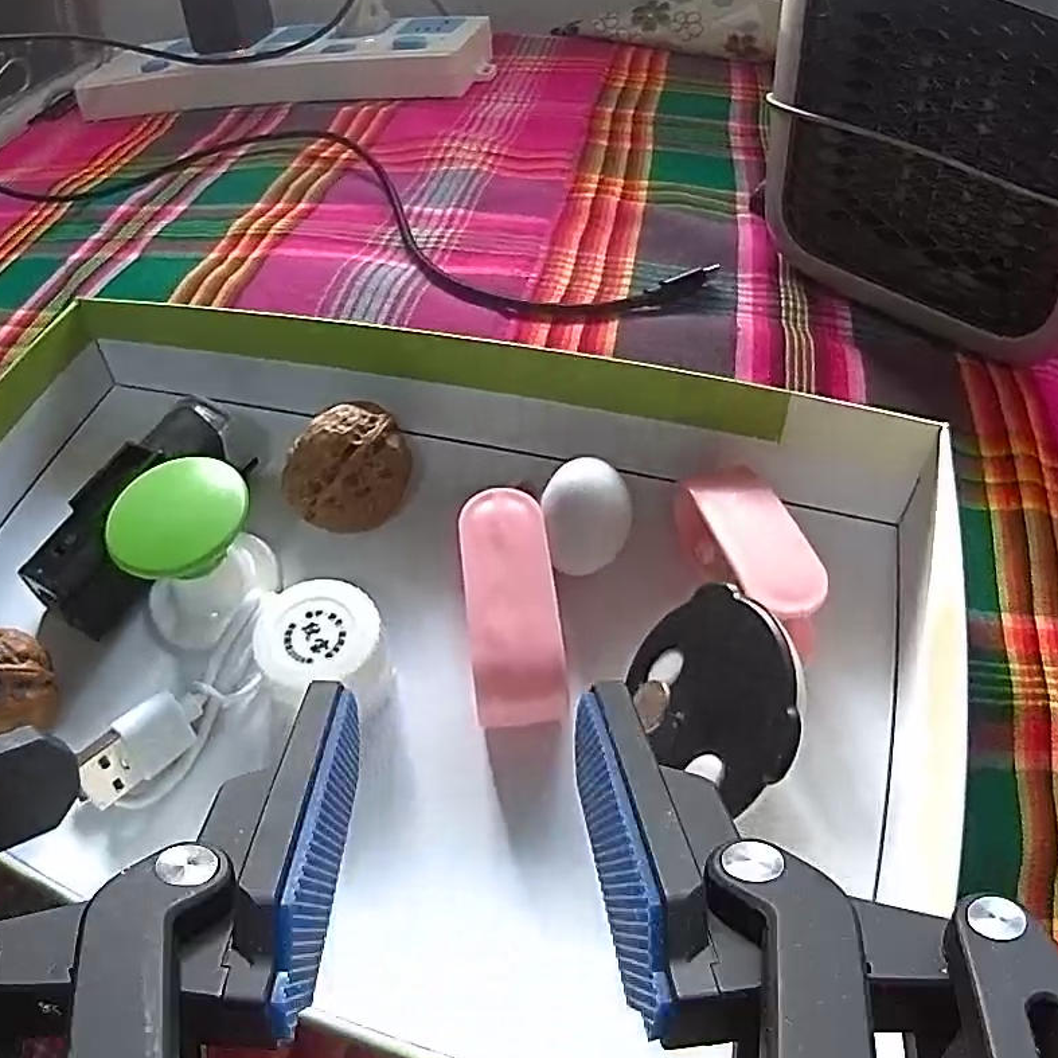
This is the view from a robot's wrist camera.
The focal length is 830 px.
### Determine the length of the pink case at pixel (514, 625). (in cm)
I make the pink case at pixel (514, 625) about 4.8 cm.

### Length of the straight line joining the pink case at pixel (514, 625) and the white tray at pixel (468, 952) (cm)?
It comes to 6.2 cm.

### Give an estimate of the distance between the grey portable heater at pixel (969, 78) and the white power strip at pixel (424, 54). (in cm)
About 27.9 cm, straight-line.

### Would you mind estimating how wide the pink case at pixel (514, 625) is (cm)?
Looks like 1.7 cm.

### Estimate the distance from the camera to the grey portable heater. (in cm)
Approximately 17.1 cm.

